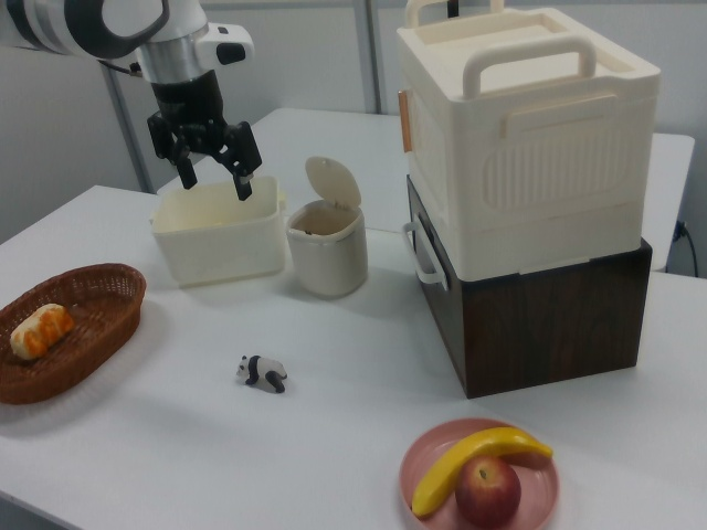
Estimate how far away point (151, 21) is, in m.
0.660
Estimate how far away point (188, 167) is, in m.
0.885
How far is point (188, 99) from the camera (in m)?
0.763
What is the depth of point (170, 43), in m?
0.715
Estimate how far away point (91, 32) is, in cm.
62.4
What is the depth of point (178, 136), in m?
0.821
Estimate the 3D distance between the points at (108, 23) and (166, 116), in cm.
16.6
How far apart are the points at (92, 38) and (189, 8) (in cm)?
12.7
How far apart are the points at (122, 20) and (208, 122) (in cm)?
17.8
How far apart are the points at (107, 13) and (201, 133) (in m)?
0.207
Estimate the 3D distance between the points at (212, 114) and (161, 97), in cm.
5.9
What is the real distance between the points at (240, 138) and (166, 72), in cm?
11.0
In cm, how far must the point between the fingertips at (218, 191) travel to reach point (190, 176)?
4.6
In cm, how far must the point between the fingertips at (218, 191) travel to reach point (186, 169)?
5.1
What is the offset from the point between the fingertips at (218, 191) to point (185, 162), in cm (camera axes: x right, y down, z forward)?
-4.3, -3.7, -0.3
